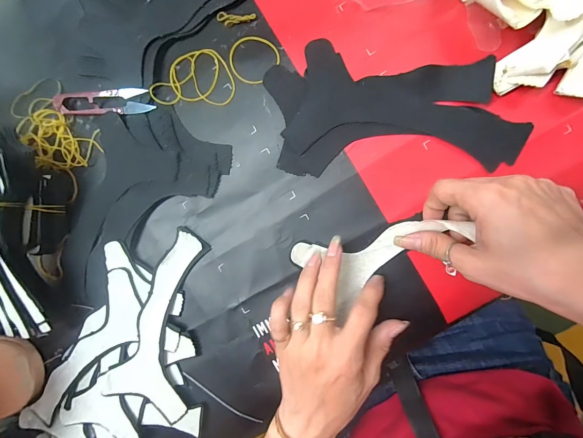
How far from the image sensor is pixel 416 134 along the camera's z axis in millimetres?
261

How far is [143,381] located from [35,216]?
19.0 cm

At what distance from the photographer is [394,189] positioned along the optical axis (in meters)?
0.268

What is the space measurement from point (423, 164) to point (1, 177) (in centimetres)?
35.7

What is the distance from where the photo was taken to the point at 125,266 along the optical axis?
0.983 feet

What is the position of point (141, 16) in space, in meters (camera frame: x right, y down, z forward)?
(-0.143, -0.192, 0.288)

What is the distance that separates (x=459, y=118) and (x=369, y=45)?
0.325 ft

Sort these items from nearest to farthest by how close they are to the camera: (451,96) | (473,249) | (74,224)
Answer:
(473,249), (451,96), (74,224)

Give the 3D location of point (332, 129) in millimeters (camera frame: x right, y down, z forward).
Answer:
(37, -79, 269)

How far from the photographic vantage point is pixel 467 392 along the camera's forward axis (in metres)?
0.323

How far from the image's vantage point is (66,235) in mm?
314

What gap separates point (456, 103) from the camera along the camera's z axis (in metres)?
0.252

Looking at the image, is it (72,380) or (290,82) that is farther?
(72,380)

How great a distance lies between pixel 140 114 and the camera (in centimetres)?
29.3

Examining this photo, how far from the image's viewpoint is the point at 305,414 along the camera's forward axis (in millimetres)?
239

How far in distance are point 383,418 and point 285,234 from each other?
24.7 cm

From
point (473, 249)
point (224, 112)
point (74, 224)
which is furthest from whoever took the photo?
point (74, 224)

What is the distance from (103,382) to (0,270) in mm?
142

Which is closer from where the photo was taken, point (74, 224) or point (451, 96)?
point (451, 96)

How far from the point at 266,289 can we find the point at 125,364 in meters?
0.164

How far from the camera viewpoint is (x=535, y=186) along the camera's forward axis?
0.199 meters

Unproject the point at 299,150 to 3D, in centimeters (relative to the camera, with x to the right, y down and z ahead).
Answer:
(0.7, -6.2, 27.6)

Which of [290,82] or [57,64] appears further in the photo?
[57,64]
